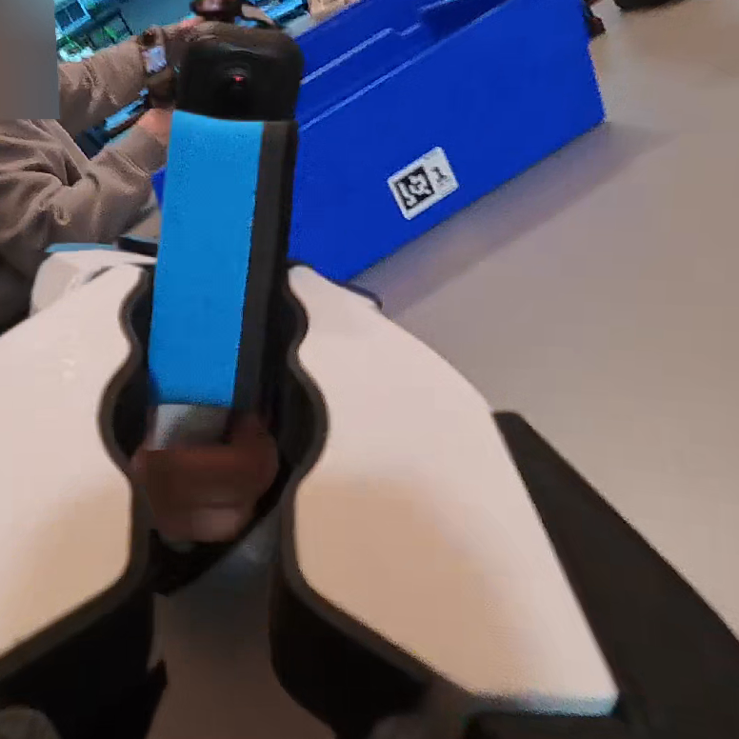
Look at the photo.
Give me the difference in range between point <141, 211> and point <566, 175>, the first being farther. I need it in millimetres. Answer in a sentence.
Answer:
My estimate is 559mm.
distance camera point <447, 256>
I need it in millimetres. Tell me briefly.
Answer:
470mm or so.
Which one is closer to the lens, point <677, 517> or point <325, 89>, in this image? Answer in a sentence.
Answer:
I'd say point <677, 517>.
